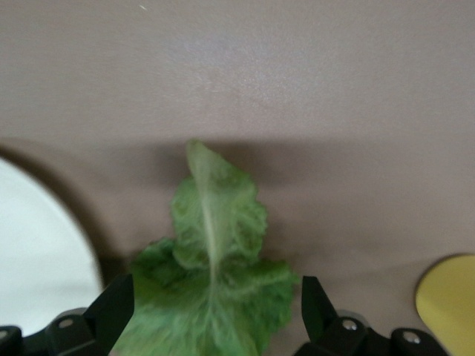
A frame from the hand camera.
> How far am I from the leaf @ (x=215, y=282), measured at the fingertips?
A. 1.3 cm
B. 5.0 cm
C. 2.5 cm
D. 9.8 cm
A. 1.3 cm
